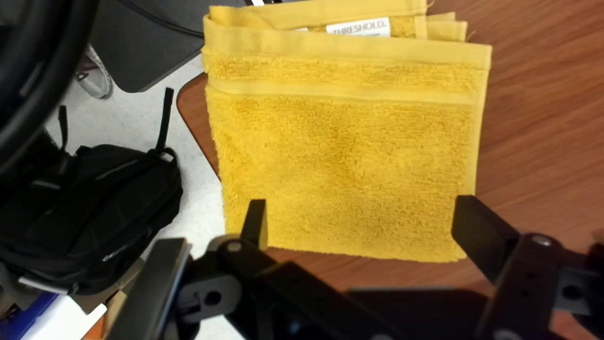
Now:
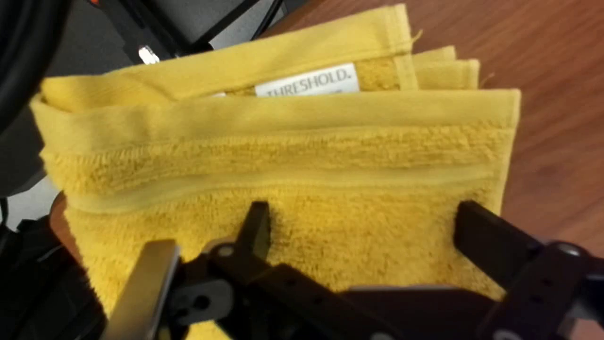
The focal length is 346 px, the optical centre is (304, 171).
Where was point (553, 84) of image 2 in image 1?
[516, 40]
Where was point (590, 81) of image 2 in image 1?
[540, 41]
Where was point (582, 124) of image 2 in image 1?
[531, 69]
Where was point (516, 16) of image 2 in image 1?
out of view
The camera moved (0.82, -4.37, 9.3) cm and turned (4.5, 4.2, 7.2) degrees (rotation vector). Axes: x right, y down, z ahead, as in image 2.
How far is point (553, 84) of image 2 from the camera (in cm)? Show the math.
Match in image 1: (516, 40)
Lens distortion: small
Corrected for the turn = (516, 40) rotated by (-4.5, -4.2, -7.2) degrees = (462, 52)
Shift in x = 462 − 553 = -91 px
Pixels from centre = 462 − 304 = 158 px
Depth = (focal length × move right − pixels from centre × move ahead) ÷ shift = (346 × 0.82 − 158 × 9.3) ÷ (-91) = (283.72 − 1469.4) ÷ (-91) = -1185.68 ÷ (-91) = 13.0 cm
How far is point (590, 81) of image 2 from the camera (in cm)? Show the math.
Match in image 1: (540, 41)
Lens distortion: small
Corrected for the turn = (540, 41) rotated by (-4.5, -4.2, -7.2) degrees = (484, 51)
Shift in x = 484 − 590 = -106 px
Pixels from centre = 484 − 304 = 180 px
Depth = (focal length × move right − pixels from centre × move ahead) ÷ shift = (346 × 0.82 − 180 × 9.3) ÷ (-106) = (283.72 − 1674) ÷ (-106) = -1390.28 ÷ (-106) = 13.1 cm
